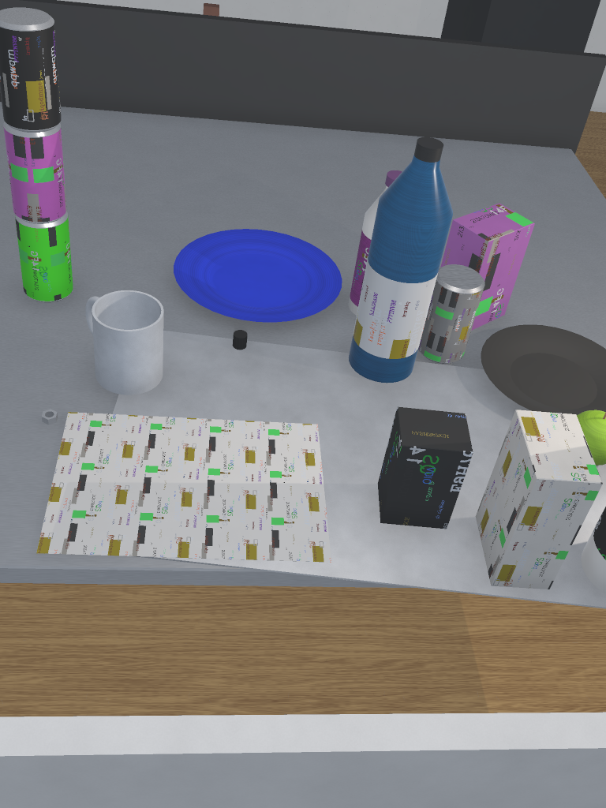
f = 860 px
Question: Give me the range from the camera to the surface at x=318, y=705.
Answer: Approximately 176.2 centimetres

Question: Tell me the depth offset from the nut at x=47, y=414 to the plate at x=257, y=275.
Answer: Approximately 27.3 centimetres

Question: Quick check: how far is the plate at x=257, y=275 from the box at x=536, y=499?
Answer: Approximately 61.8 centimetres

Question: Between the surface at x=233, y=378 and the box at x=536, y=499, what's closest to the camera?
Answer: The box at x=536, y=499

Question: Depth order question: does the surface at x=175, y=354 come after the surface at x=218, y=488 going away from the camera?
Answer: Yes

